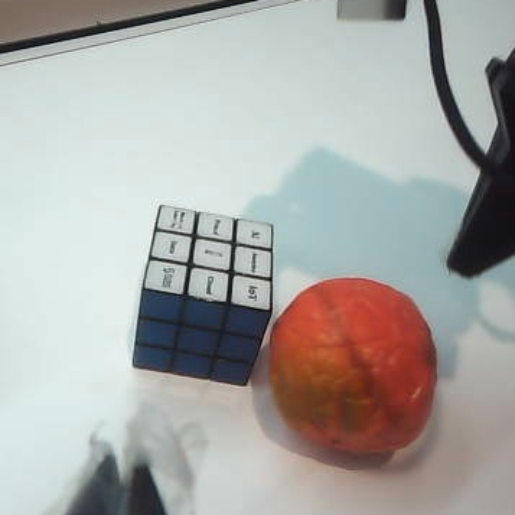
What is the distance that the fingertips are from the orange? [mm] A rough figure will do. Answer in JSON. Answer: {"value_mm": 180}
